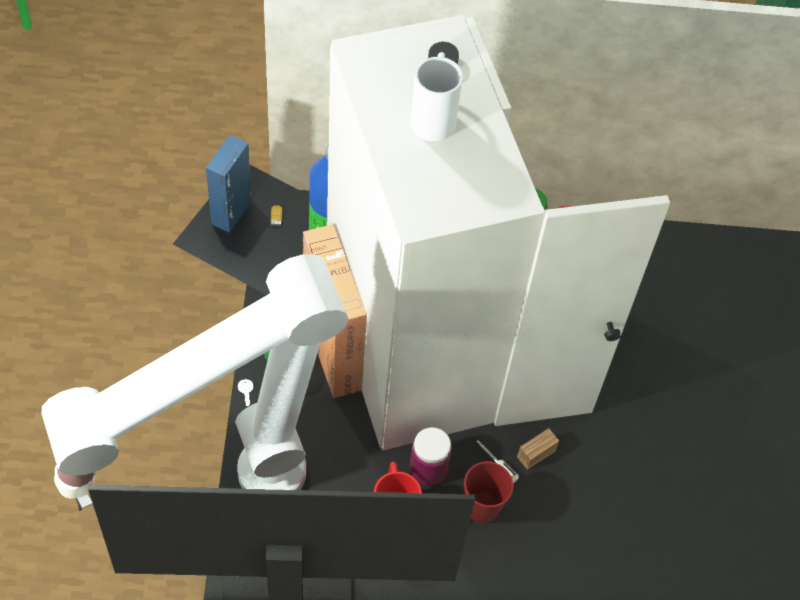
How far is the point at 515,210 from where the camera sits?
6.989 feet

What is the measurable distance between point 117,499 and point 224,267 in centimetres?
80.7

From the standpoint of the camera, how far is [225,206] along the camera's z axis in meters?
2.830

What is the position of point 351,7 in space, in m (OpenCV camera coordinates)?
(-0.093, -0.560, 2.836)

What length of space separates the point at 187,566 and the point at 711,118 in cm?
143.9

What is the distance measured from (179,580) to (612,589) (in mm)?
1301

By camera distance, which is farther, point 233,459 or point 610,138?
point 610,138

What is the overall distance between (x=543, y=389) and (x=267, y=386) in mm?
540

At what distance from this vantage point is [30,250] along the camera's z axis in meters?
3.951

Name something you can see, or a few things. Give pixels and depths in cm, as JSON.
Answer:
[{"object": "box", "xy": [229, 183], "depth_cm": 278.1}, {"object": "cup", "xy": [488, 489], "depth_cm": 263.9}]

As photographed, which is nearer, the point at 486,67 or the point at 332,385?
the point at 486,67

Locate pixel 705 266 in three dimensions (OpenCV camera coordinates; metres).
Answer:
(0.603, -0.066, 2.926)

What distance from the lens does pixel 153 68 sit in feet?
14.057

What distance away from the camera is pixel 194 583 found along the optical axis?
3.508 meters

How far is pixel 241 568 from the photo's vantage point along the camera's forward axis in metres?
2.384

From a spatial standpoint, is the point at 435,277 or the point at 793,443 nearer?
the point at 435,277

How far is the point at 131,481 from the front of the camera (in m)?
3.631

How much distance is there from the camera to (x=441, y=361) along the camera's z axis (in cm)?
244.6
